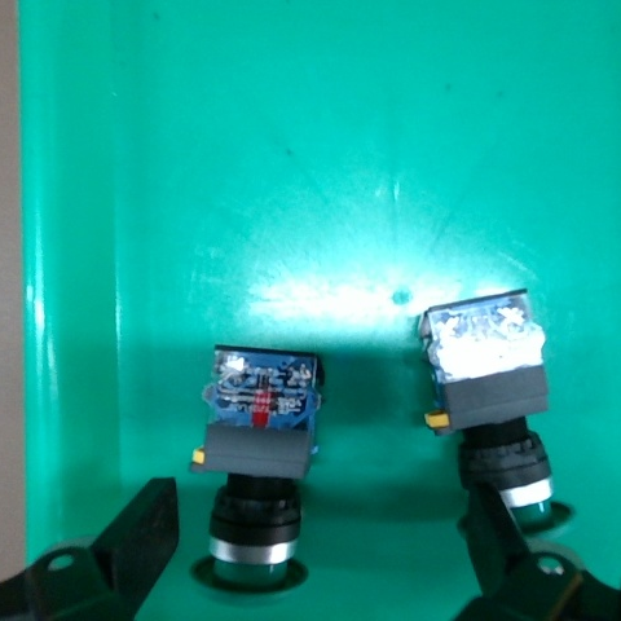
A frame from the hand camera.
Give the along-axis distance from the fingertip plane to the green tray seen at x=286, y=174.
3.9 centimetres.
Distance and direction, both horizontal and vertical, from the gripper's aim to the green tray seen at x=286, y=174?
Left 1.7 centimetres, up 10.9 centimetres.
